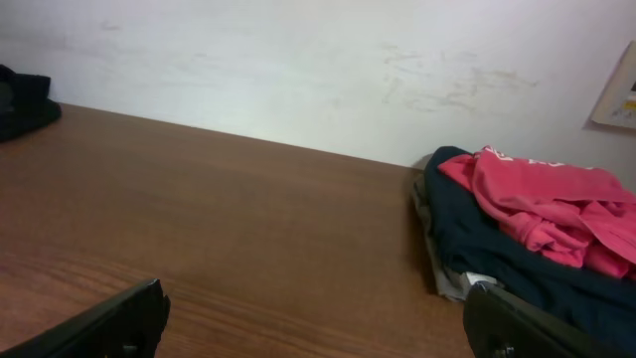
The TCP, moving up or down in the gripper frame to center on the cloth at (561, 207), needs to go 93 millimetres down.
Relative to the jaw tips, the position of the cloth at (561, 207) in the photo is higher.
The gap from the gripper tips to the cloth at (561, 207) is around 347 millimetres.
